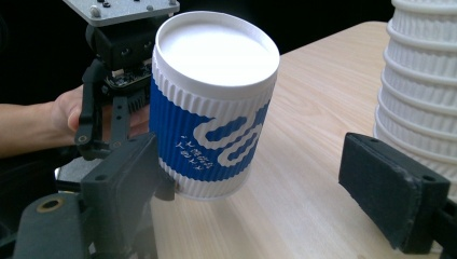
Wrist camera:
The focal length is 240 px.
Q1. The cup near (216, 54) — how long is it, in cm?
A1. ~10.4 cm

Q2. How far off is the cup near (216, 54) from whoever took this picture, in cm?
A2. ~10.6 cm

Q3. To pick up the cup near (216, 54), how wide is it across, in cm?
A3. ~5.5 cm

